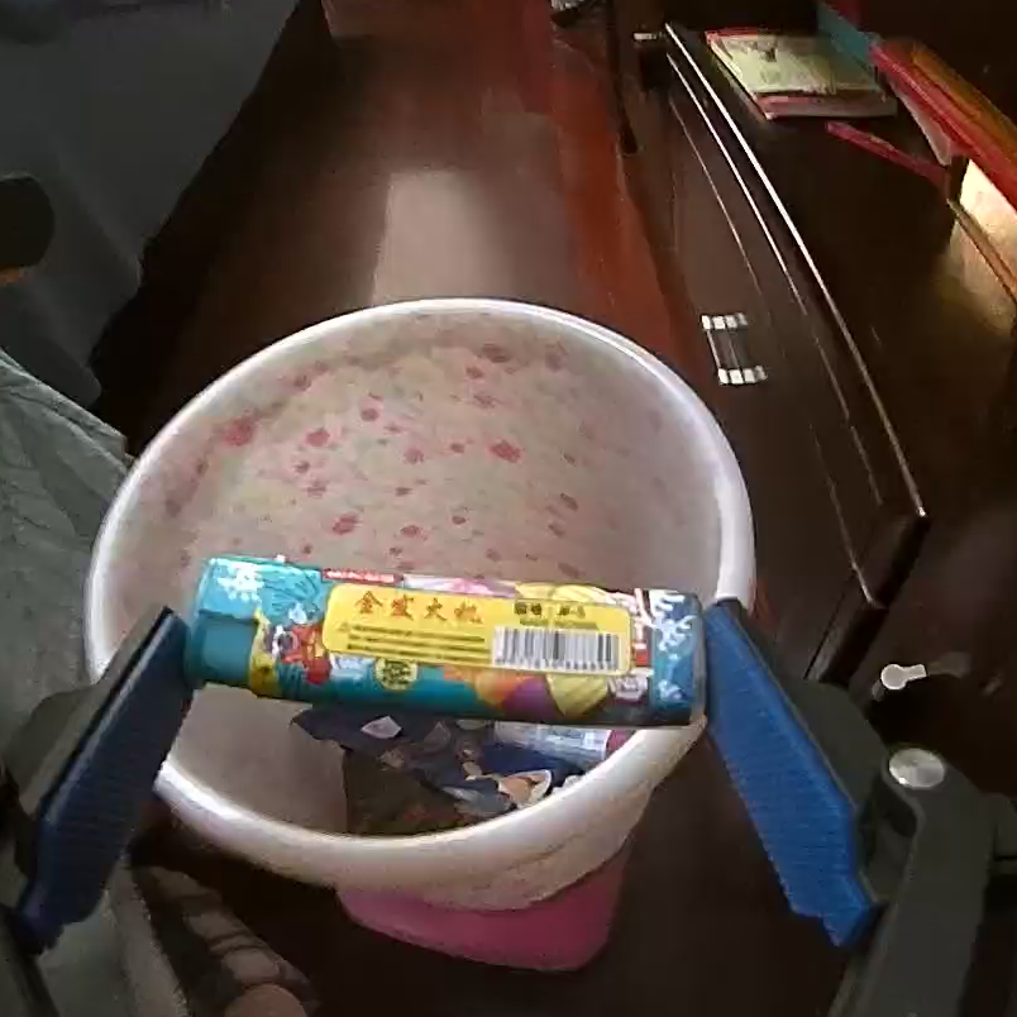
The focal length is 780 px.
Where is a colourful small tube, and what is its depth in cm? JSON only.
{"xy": [468, 648], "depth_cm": 10.8}
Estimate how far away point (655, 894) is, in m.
0.477
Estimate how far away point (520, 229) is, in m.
1.151
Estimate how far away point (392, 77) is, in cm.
168.9
